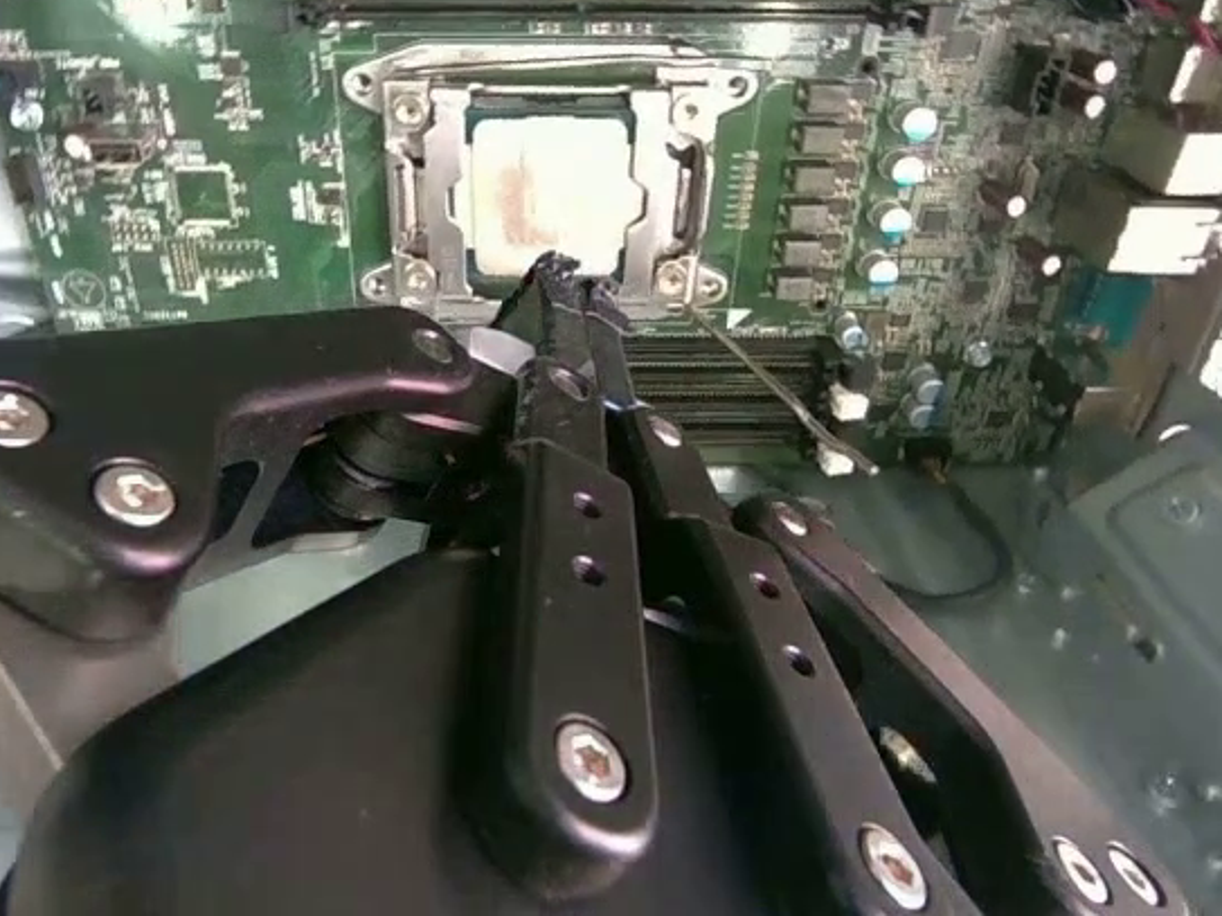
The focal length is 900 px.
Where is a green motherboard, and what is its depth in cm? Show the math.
Location: (845, 93)
Edges: (10, 148), (1207, 148)
Size in the image = 1207 - 10 = 1197 px
Real size ≈ 29.2 cm
Distance = focal length · real size / size in the image = 900 · 29.2 / 1197 = 22.0 cm
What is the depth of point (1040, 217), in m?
0.239
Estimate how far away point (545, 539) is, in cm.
8.3
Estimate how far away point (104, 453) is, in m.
0.071
